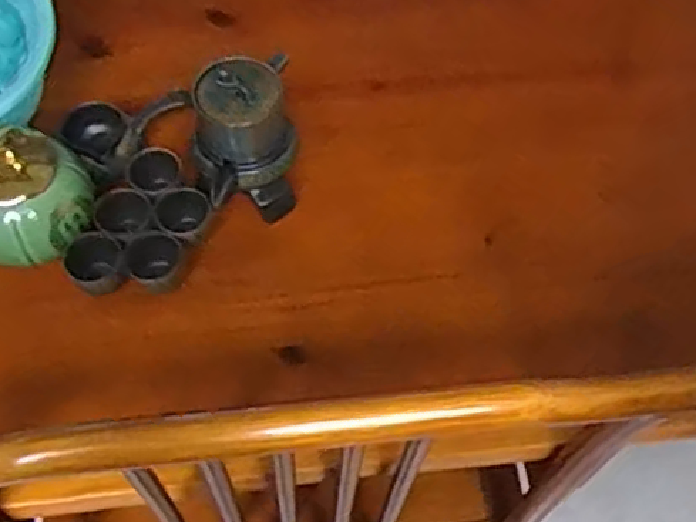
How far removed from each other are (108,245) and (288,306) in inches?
7.41

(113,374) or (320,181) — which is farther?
(320,181)

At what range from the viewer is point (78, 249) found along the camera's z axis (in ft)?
2.648

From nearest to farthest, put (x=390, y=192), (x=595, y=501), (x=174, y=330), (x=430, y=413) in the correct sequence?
(x=430, y=413) < (x=174, y=330) < (x=390, y=192) < (x=595, y=501)

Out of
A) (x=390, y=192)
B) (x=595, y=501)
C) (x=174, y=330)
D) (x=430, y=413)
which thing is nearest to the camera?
(x=430, y=413)

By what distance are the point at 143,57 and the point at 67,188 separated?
0.874 ft

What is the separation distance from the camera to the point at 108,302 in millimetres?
807

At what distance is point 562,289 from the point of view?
835mm

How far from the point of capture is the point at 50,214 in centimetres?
80.5

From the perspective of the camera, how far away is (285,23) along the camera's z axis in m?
1.047

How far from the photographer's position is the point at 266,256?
33.07 inches

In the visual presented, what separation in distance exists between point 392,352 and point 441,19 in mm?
464

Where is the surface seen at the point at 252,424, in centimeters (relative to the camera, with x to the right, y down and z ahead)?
(-6.0, 10.3, 50.0)

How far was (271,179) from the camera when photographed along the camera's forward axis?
0.842m

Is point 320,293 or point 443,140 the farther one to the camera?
point 443,140

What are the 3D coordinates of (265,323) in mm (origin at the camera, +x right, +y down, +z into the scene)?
(-82, 64, 802)

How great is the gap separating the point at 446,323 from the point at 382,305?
67 millimetres

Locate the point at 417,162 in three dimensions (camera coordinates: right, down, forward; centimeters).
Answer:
(7.8, -10.7, 92.4)

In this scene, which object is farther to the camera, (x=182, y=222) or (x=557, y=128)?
(x=557, y=128)

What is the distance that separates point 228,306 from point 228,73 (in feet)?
0.725

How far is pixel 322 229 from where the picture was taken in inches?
34.28

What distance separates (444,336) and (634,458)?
67.5 centimetres

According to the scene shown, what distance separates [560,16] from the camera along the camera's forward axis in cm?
104.1
